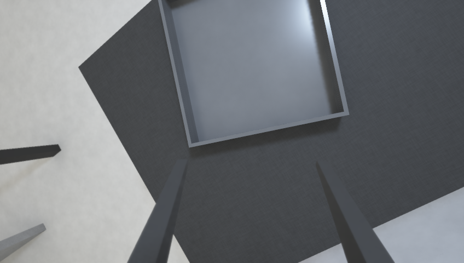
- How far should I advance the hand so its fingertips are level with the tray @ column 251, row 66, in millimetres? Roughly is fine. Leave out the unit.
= 252
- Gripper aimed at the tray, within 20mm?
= no
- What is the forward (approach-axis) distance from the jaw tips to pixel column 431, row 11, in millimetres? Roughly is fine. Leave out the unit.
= 247
